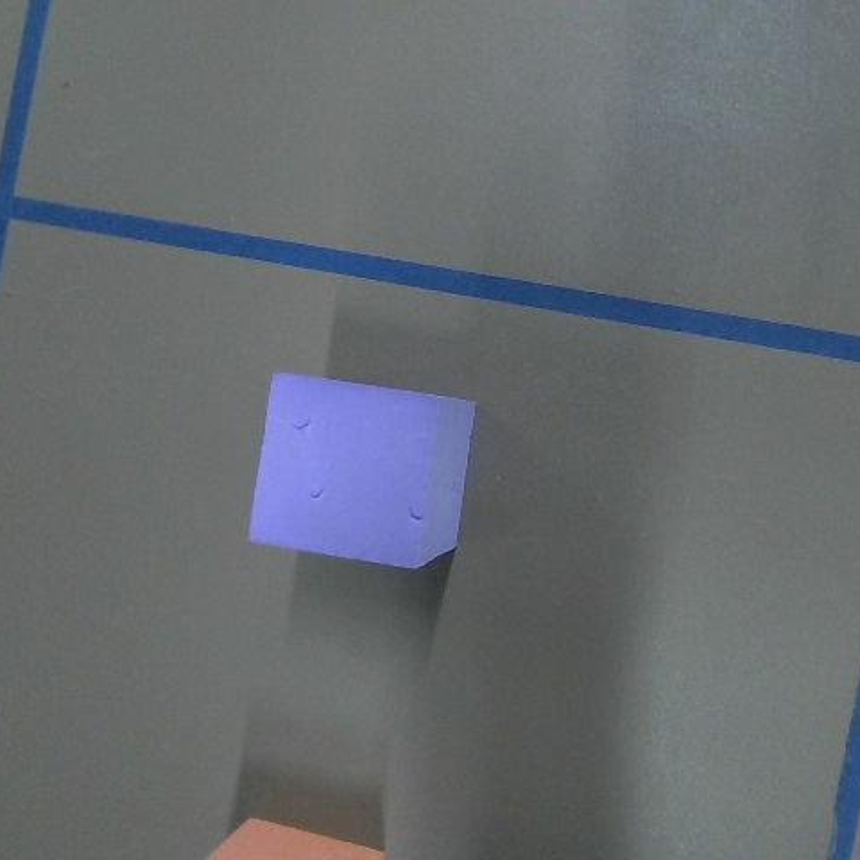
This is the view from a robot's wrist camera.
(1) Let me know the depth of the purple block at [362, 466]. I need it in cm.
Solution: 28.6cm
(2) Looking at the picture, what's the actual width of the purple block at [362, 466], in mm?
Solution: 77mm
